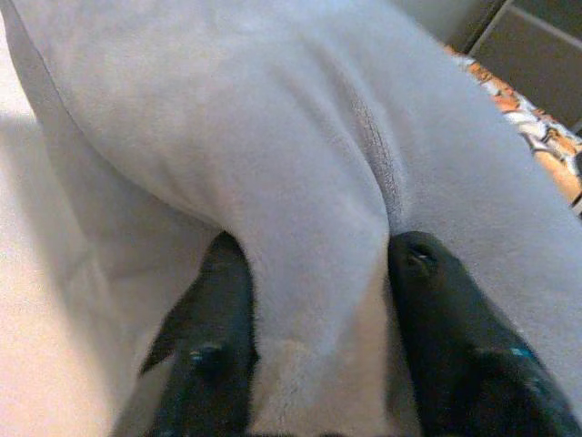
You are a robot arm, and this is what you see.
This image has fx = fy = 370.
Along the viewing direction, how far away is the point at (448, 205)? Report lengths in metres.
0.102 metres.

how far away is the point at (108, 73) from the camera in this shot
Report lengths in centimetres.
That's 11.6 centimetres.

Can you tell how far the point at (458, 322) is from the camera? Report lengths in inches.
It's about 2.5 inches away.

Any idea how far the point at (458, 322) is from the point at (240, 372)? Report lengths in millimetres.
Looks like 39 millimetres.

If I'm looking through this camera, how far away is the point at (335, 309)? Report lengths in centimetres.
Maybe 7.2 centimetres.

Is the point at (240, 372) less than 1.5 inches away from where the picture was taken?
no

